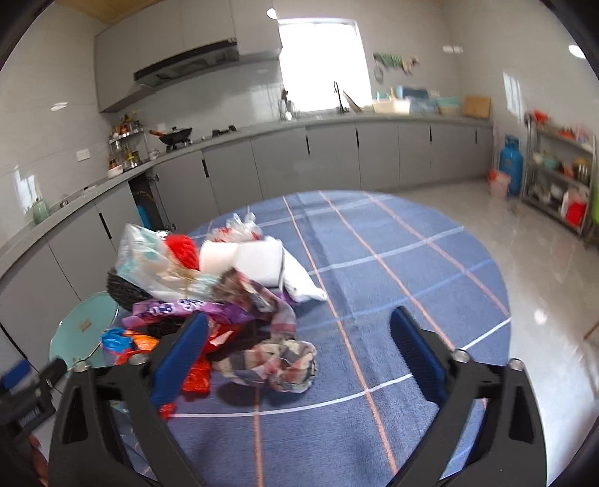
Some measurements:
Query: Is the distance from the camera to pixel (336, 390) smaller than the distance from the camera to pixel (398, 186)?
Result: Yes.
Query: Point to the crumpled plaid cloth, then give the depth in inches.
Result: (276, 359), 6.5 inches
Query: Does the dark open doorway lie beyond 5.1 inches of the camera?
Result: Not in frame.
